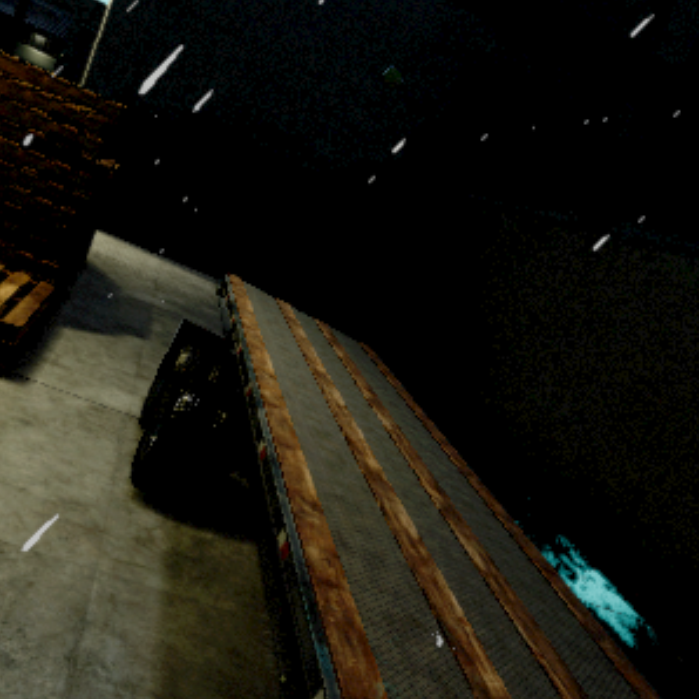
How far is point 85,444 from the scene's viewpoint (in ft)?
20.8

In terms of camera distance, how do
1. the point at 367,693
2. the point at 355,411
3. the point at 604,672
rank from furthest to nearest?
1. the point at 355,411
2. the point at 604,672
3. the point at 367,693

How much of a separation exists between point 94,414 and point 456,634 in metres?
4.89

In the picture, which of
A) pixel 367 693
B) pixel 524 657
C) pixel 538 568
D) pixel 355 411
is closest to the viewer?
pixel 367 693

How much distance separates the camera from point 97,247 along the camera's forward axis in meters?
14.4

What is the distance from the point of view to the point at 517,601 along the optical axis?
154 inches

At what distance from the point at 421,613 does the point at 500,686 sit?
42cm

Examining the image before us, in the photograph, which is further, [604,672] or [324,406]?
[324,406]

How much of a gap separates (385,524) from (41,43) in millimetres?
85422

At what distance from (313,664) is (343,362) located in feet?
17.3

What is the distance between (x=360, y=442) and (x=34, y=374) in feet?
12.6

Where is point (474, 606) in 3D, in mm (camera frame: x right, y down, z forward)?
(576, 1223, 3581)

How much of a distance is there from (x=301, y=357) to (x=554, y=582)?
303cm

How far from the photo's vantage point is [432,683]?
2680mm

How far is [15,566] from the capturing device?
438 centimetres

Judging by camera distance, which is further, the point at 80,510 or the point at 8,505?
the point at 80,510

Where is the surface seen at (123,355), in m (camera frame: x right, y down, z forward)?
(-2.81, 0.09, 8.99)

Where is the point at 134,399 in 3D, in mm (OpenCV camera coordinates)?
(-2313, 553, 7799)

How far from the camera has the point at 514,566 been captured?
451cm

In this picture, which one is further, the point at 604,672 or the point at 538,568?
the point at 538,568

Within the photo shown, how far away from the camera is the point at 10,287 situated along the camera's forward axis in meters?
7.69

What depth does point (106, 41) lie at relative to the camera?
15.3m

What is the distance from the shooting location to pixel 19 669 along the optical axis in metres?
3.64
